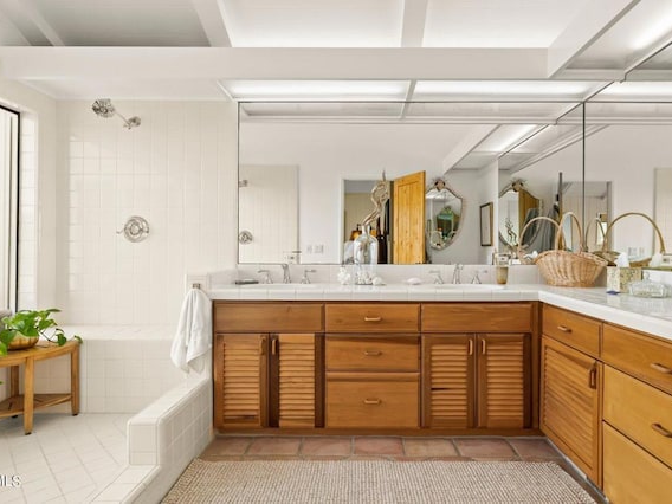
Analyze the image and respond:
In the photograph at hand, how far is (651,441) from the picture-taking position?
154cm

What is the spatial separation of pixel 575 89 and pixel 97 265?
3586 mm

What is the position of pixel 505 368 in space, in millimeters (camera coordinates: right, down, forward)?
(1003, 688, 2580)

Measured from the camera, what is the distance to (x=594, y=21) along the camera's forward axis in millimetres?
2206

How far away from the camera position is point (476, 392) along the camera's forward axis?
258 centimetres

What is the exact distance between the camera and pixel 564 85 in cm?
283

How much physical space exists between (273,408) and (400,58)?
2.26 metres

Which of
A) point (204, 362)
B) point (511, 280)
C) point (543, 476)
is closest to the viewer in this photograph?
point (543, 476)

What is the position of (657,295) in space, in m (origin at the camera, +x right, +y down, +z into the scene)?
(1.62, 0.22, 2.19)

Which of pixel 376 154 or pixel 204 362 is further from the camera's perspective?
pixel 376 154

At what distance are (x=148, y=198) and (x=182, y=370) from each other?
1346 millimetres

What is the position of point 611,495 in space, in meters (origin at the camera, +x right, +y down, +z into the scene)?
(1.15, 1.02, 1.81)

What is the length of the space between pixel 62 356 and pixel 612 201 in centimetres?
369

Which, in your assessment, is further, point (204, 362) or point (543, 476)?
point (204, 362)

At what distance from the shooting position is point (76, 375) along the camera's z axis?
284 cm

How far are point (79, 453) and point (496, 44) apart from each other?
135 inches

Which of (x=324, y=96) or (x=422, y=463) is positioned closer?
(x=422, y=463)

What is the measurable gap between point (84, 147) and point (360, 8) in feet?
7.33

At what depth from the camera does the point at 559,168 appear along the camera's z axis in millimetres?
3091

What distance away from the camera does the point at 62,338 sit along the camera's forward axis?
2711mm

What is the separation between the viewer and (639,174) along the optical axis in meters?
2.50

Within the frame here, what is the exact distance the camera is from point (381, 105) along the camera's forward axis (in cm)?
312

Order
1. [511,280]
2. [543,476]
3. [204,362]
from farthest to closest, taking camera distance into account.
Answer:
[511,280] > [204,362] > [543,476]
